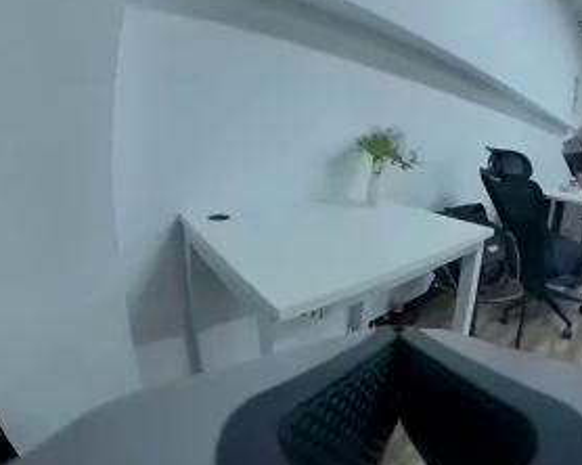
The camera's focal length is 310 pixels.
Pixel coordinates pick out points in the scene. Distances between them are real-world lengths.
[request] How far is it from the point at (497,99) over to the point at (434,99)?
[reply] About 0.84 m apart.
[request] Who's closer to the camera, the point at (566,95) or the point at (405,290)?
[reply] I'd say the point at (405,290).
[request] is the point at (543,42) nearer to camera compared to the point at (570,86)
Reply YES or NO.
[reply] YES
